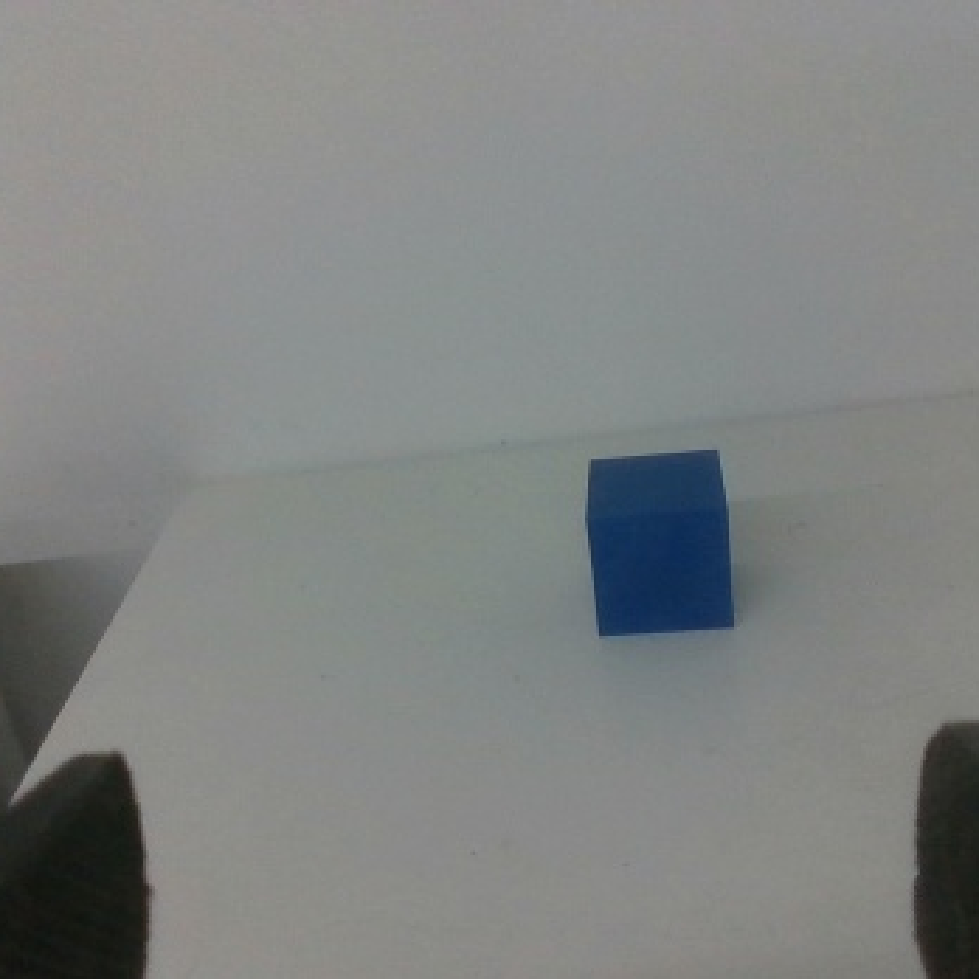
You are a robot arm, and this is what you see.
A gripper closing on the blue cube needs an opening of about 4.9 cm.
